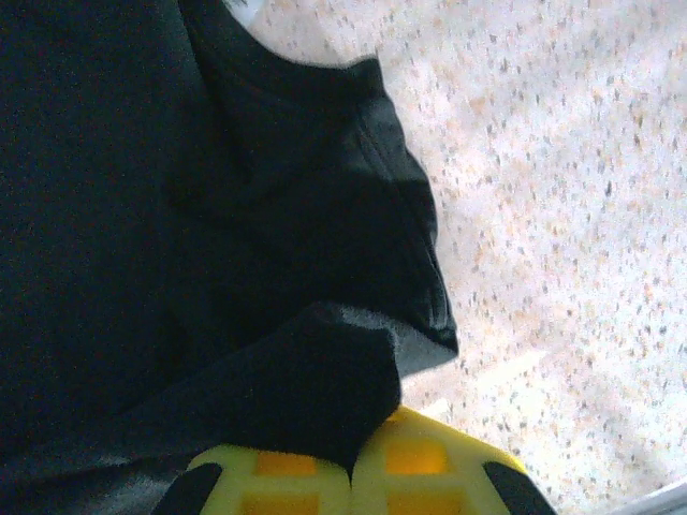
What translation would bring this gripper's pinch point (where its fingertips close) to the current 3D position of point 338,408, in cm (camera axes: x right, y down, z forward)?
(-0.3, -0.6, -1.1)

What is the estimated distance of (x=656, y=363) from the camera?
0.212m

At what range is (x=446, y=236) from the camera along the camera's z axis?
0.710 ft

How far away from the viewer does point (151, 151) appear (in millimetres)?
222

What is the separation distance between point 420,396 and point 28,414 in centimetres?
22.3

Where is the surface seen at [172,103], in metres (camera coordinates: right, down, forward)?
(-0.090, -0.083, 0.218)

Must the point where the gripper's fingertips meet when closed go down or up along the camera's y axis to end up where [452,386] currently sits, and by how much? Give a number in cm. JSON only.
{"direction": "down", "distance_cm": 3.2}

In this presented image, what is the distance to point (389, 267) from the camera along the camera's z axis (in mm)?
207

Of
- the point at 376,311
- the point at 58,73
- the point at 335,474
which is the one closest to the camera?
the point at 335,474

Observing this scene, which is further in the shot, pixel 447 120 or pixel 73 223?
pixel 73 223

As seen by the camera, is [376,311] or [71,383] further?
[71,383]

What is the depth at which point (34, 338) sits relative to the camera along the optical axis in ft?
0.782

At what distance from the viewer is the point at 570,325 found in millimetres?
214

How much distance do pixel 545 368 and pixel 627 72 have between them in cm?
15.1

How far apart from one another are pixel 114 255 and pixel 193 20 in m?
0.132

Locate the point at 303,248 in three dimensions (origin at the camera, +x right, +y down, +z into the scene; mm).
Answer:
(-21, -7, 216)

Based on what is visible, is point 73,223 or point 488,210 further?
point 73,223

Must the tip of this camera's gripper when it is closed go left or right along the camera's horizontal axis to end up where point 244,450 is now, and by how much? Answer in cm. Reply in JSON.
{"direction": "left", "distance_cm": 1.8}

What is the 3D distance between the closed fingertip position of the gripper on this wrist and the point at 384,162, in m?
0.145

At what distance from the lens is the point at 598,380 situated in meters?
0.216

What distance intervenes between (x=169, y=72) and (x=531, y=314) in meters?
0.226

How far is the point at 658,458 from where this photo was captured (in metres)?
0.217

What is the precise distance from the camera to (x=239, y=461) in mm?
65

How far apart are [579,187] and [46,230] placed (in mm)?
287

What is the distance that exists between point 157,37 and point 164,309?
0.143 meters

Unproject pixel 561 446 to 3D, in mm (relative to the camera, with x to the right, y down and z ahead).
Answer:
(115, 99, 222)

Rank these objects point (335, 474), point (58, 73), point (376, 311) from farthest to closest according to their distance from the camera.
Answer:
1. point (58, 73)
2. point (376, 311)
3. point (335, 474)
